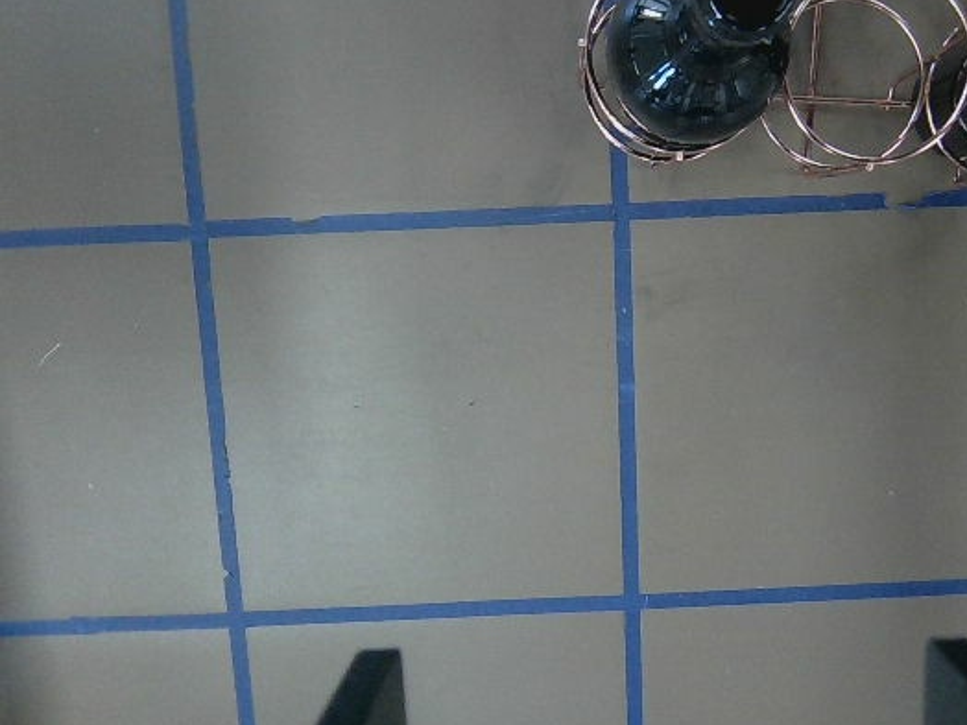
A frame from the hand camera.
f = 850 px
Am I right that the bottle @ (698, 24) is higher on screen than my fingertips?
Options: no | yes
yes
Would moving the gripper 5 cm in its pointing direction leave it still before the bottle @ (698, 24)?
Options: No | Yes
Yes
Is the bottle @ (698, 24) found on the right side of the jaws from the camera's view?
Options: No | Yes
Yes
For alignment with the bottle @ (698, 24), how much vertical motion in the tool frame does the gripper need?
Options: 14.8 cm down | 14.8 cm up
14.8 cm up
